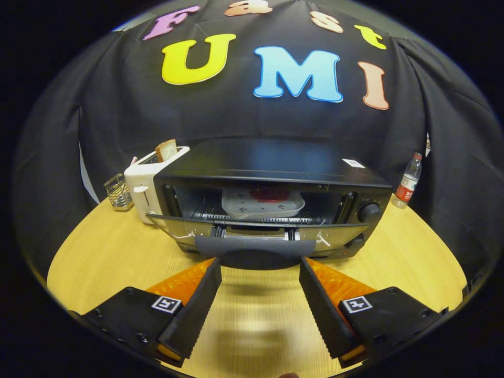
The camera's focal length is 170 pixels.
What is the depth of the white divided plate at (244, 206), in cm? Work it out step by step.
Physical span ~ 13.8 cm
Opposite edges: (221, 203), (303, 206)
Span in pixels = sqrt((303 - 221)**2 + (206 - 203)**2) = 82 px
Depth = focal length * physical span / span in pixels = 170 * 13.8 / 82 = 28.6 cm
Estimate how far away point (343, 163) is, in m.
0.253
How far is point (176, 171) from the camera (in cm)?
19.9
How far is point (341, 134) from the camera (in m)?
0.650
